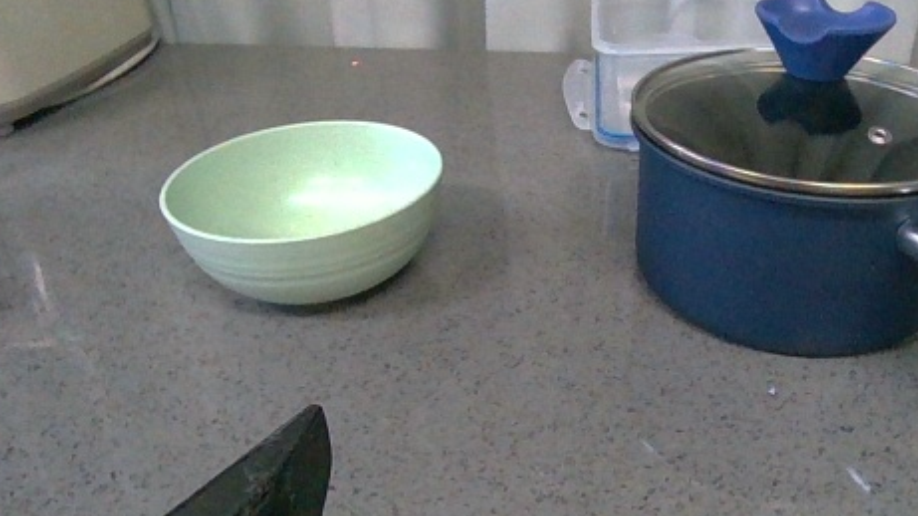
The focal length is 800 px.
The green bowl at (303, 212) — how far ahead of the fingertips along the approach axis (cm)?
I'd say 30.9cm.

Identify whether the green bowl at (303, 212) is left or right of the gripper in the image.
Pretty sure it's left.

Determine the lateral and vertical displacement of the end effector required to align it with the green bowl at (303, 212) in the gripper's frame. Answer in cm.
Shift 15.8cm to the left and 12.9cm down.

